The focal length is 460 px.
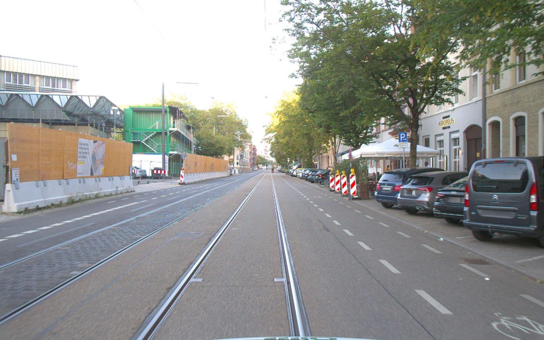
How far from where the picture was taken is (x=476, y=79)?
2488 centimetres

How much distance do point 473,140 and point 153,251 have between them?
2110cm

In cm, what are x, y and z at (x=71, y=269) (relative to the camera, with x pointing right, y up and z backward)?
(-314, -149, -701)

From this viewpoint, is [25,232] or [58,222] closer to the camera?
[25,232]

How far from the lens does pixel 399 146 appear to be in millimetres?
20169

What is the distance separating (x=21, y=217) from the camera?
1561 centimetres

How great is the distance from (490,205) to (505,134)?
13127 mm

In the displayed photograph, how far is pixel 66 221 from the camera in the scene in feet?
45.4

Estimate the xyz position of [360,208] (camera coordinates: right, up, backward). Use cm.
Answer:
(342, -160, -1851)

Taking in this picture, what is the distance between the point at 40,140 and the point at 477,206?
1594 cm

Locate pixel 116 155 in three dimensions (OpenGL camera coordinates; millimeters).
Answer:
(-9310, 619, -26643)

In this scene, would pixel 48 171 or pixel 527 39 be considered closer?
pixel 527 39

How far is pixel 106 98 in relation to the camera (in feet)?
170

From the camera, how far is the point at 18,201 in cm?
1623

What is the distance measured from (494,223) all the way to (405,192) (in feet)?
19.4

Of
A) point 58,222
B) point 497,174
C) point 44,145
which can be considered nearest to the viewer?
point 497,174

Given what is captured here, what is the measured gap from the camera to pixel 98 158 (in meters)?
23.7

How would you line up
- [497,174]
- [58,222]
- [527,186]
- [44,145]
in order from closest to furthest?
[527,186] → [497,174] → [58,222] → [44,145]

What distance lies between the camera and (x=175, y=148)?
58017mm

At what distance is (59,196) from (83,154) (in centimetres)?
305

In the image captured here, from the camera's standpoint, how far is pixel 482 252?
902 centimetres

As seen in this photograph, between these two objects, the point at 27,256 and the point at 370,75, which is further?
the point at 370,75

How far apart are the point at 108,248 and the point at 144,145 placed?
53437mm
